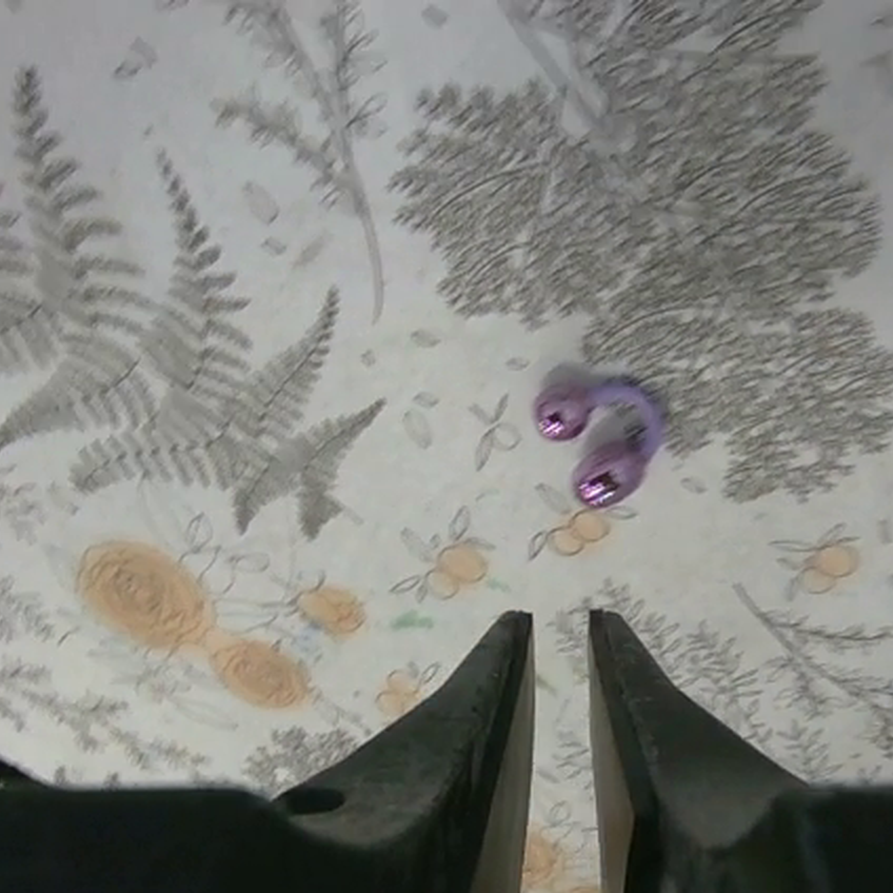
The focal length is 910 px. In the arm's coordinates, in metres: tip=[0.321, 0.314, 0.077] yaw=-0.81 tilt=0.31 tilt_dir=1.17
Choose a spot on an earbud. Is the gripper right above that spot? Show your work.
Earbud: pixel (609, 474)
Spot straight below the gripper: (602, 417)
Error right in the picture ≈ 0.002 m
Error up in the picture ≈ -0.012 m
Picture right, in the arm's axes = (cos(yaw), sin(yaw)) = (cos(-0.81), sin(-0.81)) = (0.689, -0.724)
Picture up, in the arm's axes = (-sin(yaw), cos(yaw)) = (0.724, 0.689)
Move = error right × picture right + error up × picture up = 0.002 × (0.689, -0.724) + (-0.012) × (0.724, 0.689) = (-0.007, -0.010) m
Target = tip + move = (0.321, 0.314) + (-0.007, -0.010) = (0.314, 0.304) m
Length of the move = √((-0.007)² + (-0.010)²) = 0.012 m
Lined up (within 0.02 m)? 0.012 < 0.02, so yes
